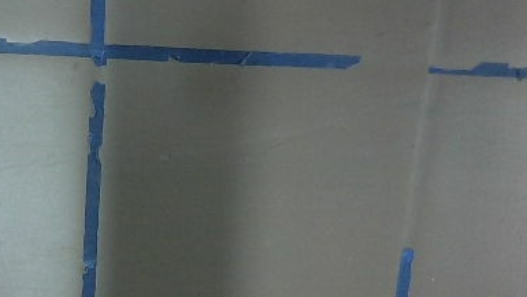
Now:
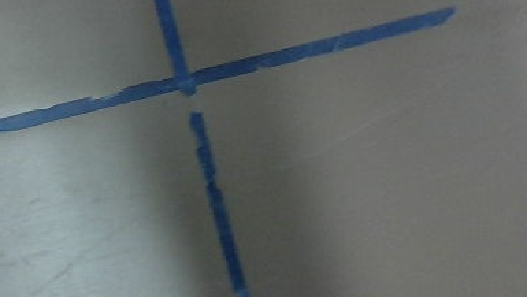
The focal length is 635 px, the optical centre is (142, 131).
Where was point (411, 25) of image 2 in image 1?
[313, 64]
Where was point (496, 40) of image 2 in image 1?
[383, 101]
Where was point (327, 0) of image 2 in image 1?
[245, 18]
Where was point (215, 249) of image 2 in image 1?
[80, 216]
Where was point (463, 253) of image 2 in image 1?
[302, 285]
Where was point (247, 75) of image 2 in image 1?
[154, 64]
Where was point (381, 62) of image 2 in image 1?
[277, 89]
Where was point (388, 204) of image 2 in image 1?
[248, 220]
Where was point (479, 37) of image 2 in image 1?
[369, 94]
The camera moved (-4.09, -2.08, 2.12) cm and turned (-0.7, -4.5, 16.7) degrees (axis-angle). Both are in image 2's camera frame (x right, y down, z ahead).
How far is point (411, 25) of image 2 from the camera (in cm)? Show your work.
In image 1: (313, 64)
Lens distortion: small
Corrected for the turn = (313, 64) rotated by (0.7, 4.5, -16.7) degrees = (339, 0)
Disparity in x = 339 - 411 = -72 px
Pixels from centre = 339 - 142 = 197 px
Depth = (focal length * move right - pixels from centre * move ahead) / disparity = (635 * (-4.09) - 197 * 2.12) / (-72) = (-2597.15 - 417.64) / (-72) = -3014.79 / (-72) = 41.9 cm
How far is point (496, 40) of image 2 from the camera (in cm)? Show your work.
In image 1: (383, 101)
Lens distortion: small
Corrected for the turn = (383, 101) rotated by (0.7, 4.5, -16.7) degrees = (421, 14)
Disparity in x = 421 - 496 = -75 px
Pixels from centre = 421 - 142 = 279 px
Depth = (focal length * move right - pixels from centre * move ahead) / disparity = (635 * (-4.09) - 279 * 2.12) / (-75) = (-2597.15 - 591.48) / (-75) = -3188.63 / (-75) = 42.5 cm
